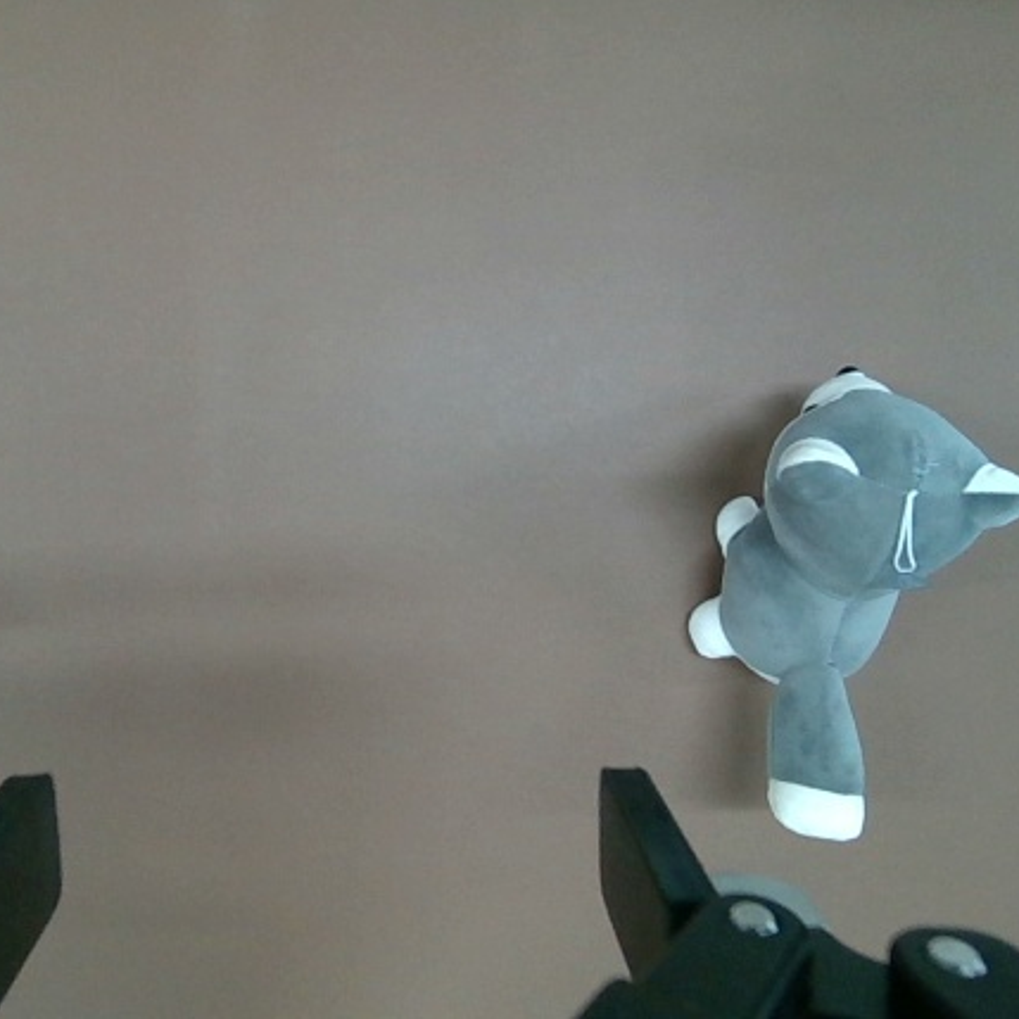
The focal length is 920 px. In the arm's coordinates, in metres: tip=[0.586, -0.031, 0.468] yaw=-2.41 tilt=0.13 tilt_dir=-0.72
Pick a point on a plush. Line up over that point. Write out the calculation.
Plush: at (877, 490)
Going straight down, the gripper lands at: (380, 550)
Gap right in the picture ≈ 0.268 m
Gap up in the picture ≈ 0.041 m
Picture right, in the arm's axes = (cos(yaw), sin(yaw)) = (cos(-2.41), sin(-2.41)) = (-0.744, -0.668)
Picture up, in the arm's axes = (-sin(yaw), cos(yaw)) = (0.668, -0.744)
Move = gap right × picture right + gap up × picture up = 0.268 × (-0.744, -0.668) + 0.041 × (0.668, -0.744) = (-0.172, -0.210) m
Target = tip + move = (0.586, -0.031) + (-0.172, -0.210) = (0.414, -0.241) m
Length of the move = √((-0.172)² + (-0.210)²) = 0.271 m
Already lined up (within 0.02 m)? 0.271 ≥ 0.02, so no
